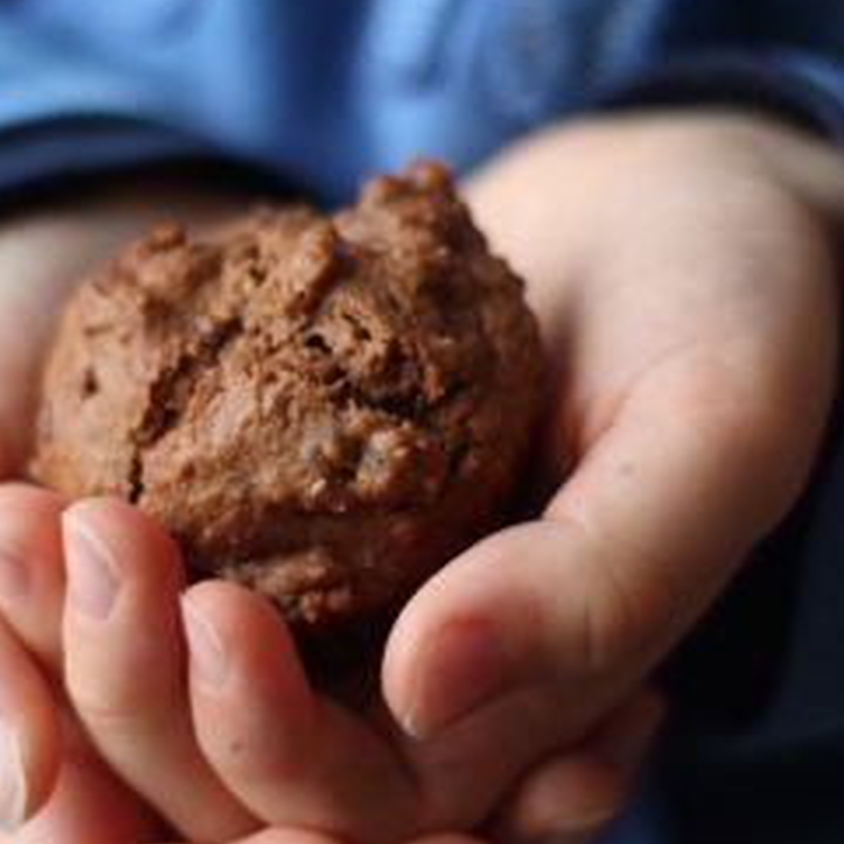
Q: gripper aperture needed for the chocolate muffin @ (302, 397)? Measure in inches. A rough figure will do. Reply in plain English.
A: I'd estimate 2 inches.
